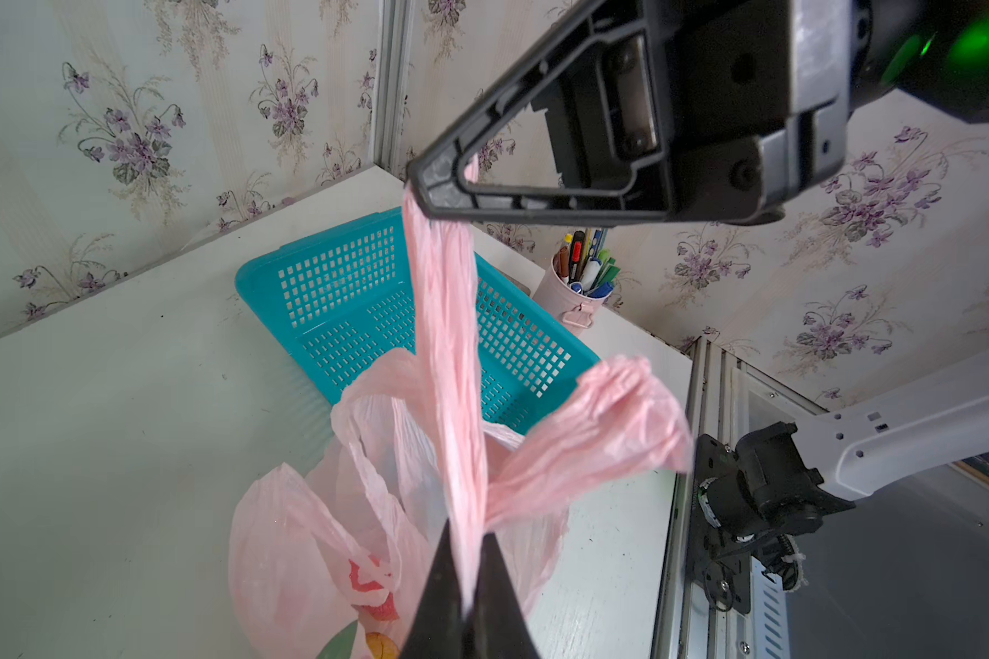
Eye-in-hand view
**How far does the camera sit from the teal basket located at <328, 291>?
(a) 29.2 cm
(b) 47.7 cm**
b

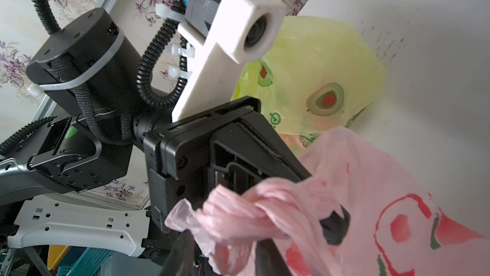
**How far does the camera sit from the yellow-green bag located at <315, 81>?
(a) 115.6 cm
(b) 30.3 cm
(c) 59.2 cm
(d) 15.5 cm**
b

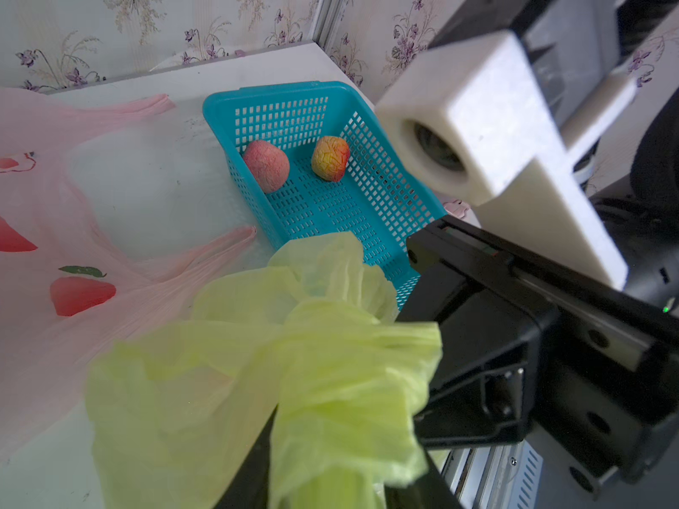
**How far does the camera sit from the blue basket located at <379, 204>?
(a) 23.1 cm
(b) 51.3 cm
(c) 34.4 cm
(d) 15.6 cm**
b

